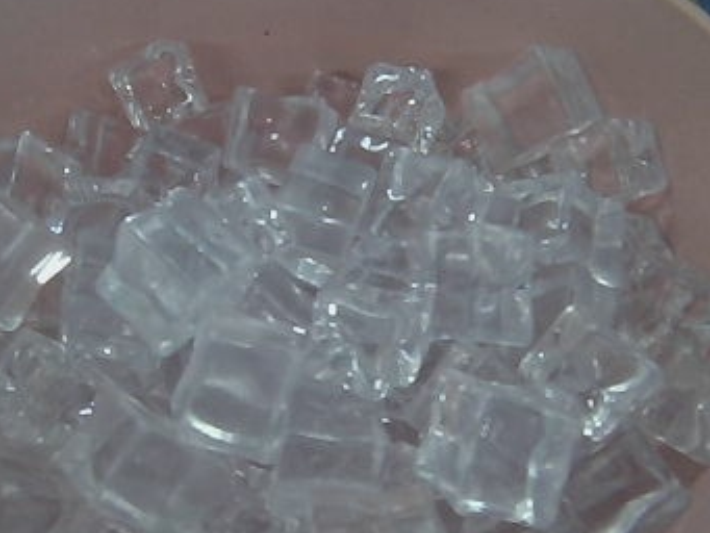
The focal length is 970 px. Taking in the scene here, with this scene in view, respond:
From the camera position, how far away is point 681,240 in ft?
0.764

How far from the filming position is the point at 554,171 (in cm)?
24.0

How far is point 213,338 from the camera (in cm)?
19.6

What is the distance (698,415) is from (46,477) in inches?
5.10

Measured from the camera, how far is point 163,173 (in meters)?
0.244

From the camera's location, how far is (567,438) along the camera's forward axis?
0.608 ft

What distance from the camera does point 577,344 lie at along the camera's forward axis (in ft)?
0.656

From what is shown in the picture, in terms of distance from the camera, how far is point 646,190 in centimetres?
23.6

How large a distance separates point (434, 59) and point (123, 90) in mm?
83

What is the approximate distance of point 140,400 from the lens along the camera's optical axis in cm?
19.5

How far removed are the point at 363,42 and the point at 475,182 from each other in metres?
0.058

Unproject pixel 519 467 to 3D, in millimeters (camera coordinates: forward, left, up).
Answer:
(185, -31, -38)

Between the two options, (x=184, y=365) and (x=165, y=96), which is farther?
(x=165, y=96)

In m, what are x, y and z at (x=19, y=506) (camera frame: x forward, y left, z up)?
(0.180, 0.065, -0.046)

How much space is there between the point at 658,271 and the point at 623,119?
0.138 ft

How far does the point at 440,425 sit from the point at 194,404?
0.161ft

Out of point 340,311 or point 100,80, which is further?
point 100,80

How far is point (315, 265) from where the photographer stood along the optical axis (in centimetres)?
21.6

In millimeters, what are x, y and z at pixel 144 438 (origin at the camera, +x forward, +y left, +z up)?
(185, 41, -33)

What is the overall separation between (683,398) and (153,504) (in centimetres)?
10.7
